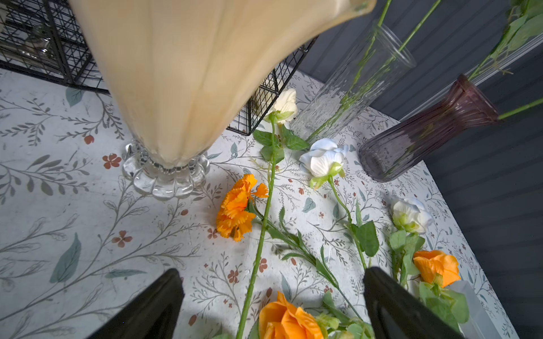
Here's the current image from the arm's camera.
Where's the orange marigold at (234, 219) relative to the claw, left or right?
left
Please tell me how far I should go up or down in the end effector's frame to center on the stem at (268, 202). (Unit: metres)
0.062 metres down
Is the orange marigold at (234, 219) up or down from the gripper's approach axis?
down
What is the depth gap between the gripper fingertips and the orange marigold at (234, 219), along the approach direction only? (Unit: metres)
approximately 0.098 metres
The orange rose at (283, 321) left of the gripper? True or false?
false
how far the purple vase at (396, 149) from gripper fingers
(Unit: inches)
approximately 16.1 inches
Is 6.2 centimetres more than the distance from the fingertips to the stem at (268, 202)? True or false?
false
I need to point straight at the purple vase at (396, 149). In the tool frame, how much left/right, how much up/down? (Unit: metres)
0.263 metres to the right, 0.055 metres down
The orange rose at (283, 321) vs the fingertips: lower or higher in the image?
lower
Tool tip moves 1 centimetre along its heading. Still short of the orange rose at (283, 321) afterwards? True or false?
true
